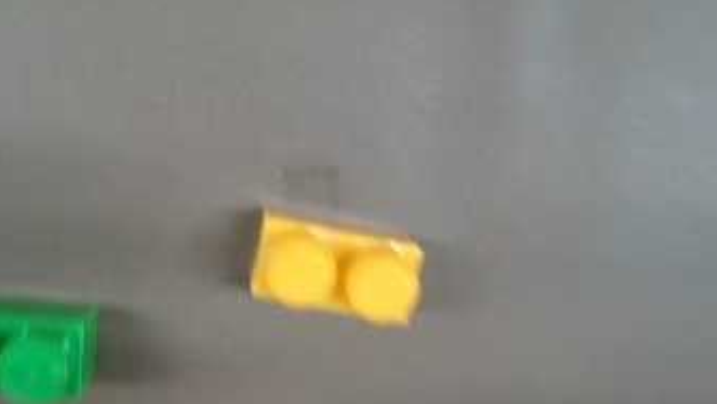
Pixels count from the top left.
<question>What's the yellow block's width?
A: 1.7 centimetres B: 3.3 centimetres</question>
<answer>B: 3.3 centimetres</answer>
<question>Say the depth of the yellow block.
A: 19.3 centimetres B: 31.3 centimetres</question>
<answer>B: 31.3 centimetres</answer>
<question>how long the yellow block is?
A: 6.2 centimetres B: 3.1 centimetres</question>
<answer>A: 6.2 centimetres</answer>
